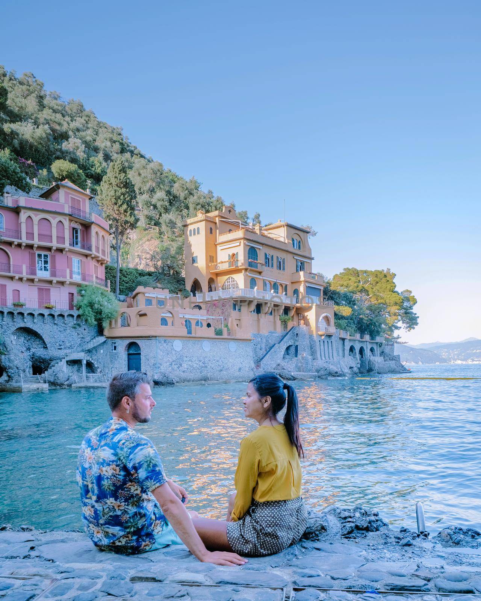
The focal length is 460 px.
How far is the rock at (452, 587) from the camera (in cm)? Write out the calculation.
Endpoints: (434, 584), (475, 590)
Real span: about 23.3 cm
Span in the image = sqrt((475 - 434)^2 + (590 - 584)^2) = 41 px
Depth = focal length * real span / span in the image = 460 * 23.3 / 41 = 261.4 cm
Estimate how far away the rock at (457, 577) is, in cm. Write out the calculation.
Endpoints: (443, 576), (471, 576)
Real span: about 16.8 cm
Span in the image = 471 - 443 = 28 px
Depth = focal length * real span / span in the image = 460 * 16.8 / 28 = 276.0 cm
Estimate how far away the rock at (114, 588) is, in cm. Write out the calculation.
Endpoints: (102, 584), (132, 591)
Real span: about 17.7 cm
Span in the image = sqrt((132 - 102)^2 + (591 - 584)^2) = 31 px
Depth = focal length * real span / span in the image = 460 * 17.7 / 31 = 262.6 cm
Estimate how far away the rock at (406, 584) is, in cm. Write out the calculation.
Endpoints: (382, 583), (428, 584)
Real span: about 25.8 cm
Span in the image = sqrt((428 - 382)^2 + (584 - 583)^2) = 46 px
Depth = focal length * real span / span in the image = 460 * 25.8 / 46 = 258.0 cm
